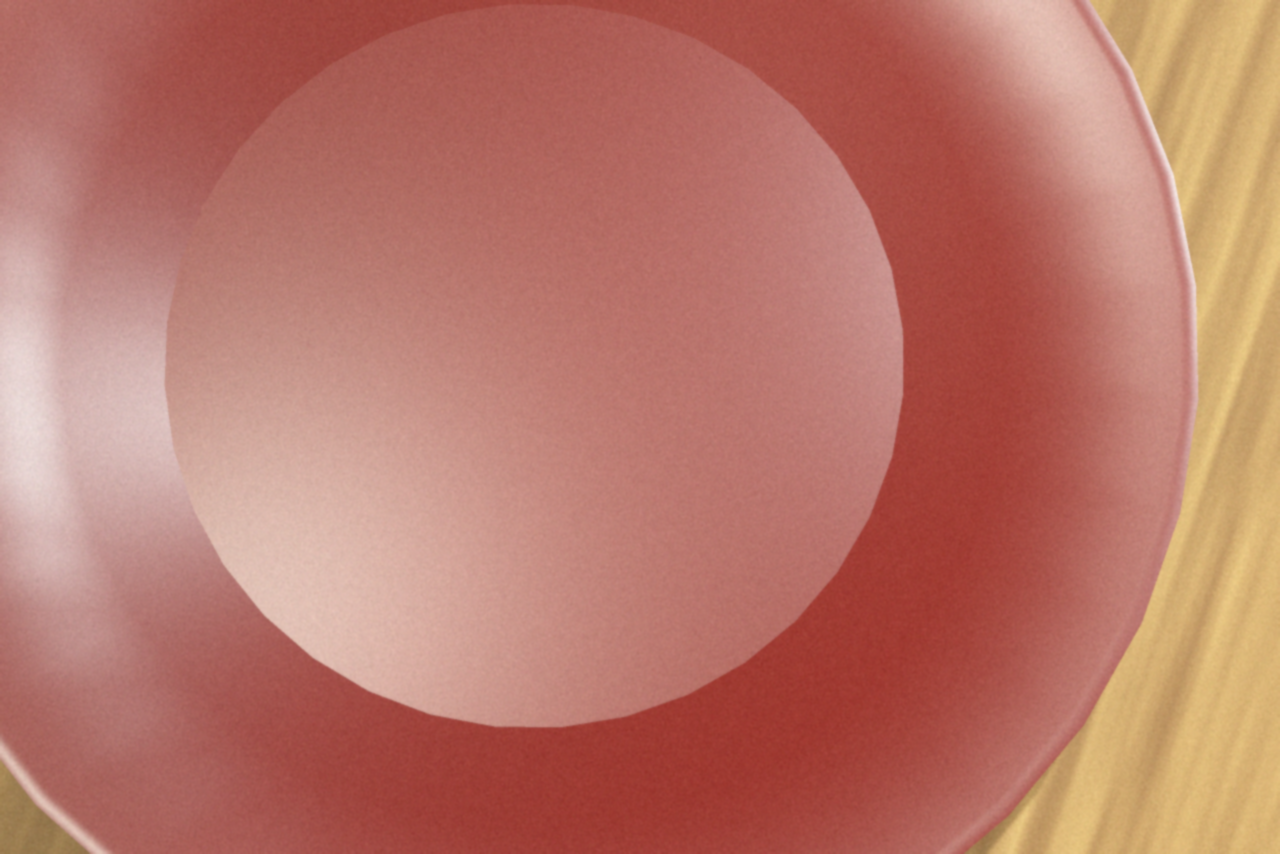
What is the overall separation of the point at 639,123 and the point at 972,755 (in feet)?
0.406

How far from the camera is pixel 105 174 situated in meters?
0.534

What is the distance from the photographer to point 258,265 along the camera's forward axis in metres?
0.537

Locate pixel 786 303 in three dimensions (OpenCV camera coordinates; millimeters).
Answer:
(25, -21, 536)

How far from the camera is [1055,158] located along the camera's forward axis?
52.8cm

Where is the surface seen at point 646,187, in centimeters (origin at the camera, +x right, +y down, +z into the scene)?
(0.1, -4.1, 54.0)

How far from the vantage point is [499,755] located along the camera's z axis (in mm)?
520

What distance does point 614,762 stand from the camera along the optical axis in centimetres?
51.9

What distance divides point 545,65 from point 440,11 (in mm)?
21

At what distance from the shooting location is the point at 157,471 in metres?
0.529

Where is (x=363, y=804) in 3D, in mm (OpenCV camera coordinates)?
(-45, 62, 513)

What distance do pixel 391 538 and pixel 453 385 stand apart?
28 millimetres

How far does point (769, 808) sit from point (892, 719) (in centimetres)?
2.5

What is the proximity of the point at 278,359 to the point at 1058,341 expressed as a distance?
0.433 ft

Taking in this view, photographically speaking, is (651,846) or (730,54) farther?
(730,54)

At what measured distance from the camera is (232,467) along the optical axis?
1.740 ft

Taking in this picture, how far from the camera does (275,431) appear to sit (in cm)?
53.2

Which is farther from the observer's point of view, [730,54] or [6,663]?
[730,54]

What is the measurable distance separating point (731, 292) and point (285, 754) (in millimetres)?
109

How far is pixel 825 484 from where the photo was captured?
530mm
